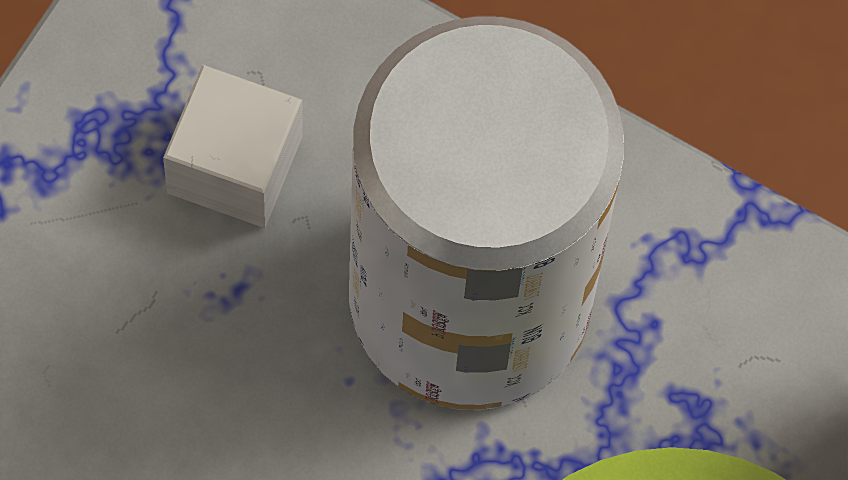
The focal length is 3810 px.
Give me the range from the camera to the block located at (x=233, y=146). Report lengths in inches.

40.1 inches.

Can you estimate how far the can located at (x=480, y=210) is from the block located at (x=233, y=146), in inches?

4.9 inches.

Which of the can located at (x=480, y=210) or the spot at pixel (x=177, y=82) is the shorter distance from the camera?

The can located at (x=480, y=210).

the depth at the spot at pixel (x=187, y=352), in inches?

40.5 inches.

